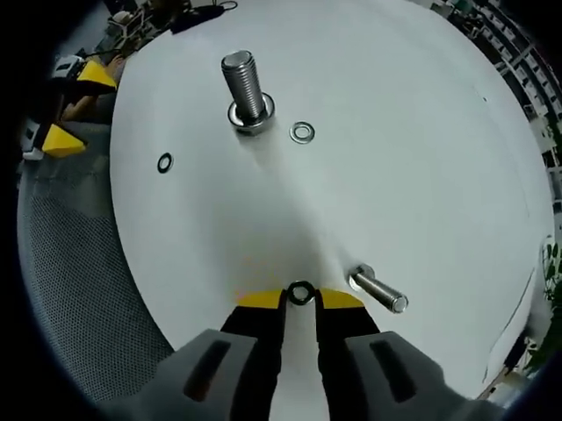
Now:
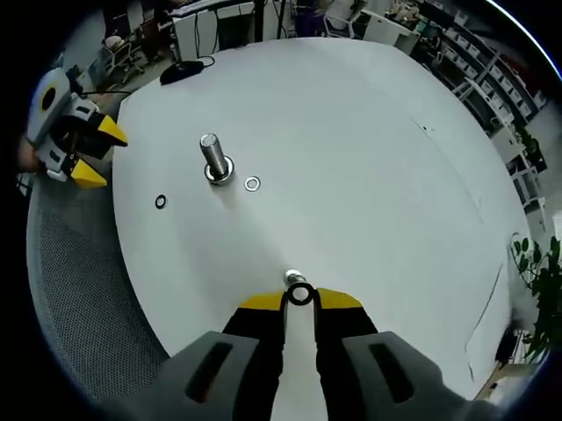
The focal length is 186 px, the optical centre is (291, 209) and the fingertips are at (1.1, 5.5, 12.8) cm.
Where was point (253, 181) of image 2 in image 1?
[303, 129]
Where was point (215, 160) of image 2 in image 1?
[246, 94]
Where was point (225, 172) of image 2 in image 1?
[260, 113]
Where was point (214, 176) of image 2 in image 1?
[243, 121]
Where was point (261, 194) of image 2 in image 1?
[315, 147]
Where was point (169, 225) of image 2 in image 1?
[173, 192]
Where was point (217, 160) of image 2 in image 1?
[249, 94]
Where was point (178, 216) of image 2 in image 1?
[188, 179]
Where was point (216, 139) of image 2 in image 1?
[250, 58]
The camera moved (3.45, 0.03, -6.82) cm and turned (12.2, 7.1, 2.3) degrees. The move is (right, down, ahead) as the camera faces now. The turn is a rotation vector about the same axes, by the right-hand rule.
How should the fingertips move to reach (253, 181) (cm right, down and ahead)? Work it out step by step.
In image 1: (303, 129)
Lens distortion: small
With the camera's turn undone = (303, 129) rotated by (-12.2, -7.1, -2.3) degrees = (278, 173)
Shift in x = 278 - 253 = 25 px
Pixels from centre = 278 - 291 = -13 px
Depth = (focal length · move right - pixels from centre · move ahead) / shift = (186 · 3.45 - (-13) · (-6.82)) / 25 = (641.7 - 88.66) / 25 = 553.04 / 25 = 22.1 cm
Right of the camera = (x - centre x) · depth / focal length = (253 - 291) · 22.1 / 186 = -4.5 cm
Down from the camera = (y - centre y) · depth / focal length = (181 - 209) · 22.1 / 186 = -3.3 cm
Offset = (right, down, depth) - fingertips = (-4.5, -3.3, 22.1) - (1.1, 5.5, 12.8) = (-5.6, -8.8, 9.3) cm
Would the fingertips close on that exact spot? no
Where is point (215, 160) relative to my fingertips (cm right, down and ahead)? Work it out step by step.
In image 1: (246, 94)
Lens distortion: too large to triangulate
Estimated depth ≈ 17.4 cm
Right of the camera ≈ -7.7 cm
Down from the camera ≈ -5.0 cm
Offset = (right, down, depth) - fingertips = (-7.7, -5.0, 17.4) - (1.1, 5.5, 12.8) = (-8.8, -10.5, 4.6) cm
Would the fingertips close on that exact spot? no
